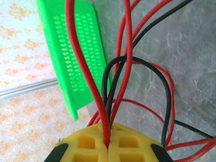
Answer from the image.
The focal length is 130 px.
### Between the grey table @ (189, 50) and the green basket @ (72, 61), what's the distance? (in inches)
6.8 inches

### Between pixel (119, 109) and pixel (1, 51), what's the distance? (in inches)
20.9 inches

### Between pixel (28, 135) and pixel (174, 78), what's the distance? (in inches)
28.7 inches

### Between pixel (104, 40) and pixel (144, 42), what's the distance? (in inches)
4.6 inches

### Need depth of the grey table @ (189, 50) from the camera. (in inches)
4.4 inches

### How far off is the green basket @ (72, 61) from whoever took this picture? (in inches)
8.9 inches

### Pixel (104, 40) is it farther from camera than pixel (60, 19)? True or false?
true

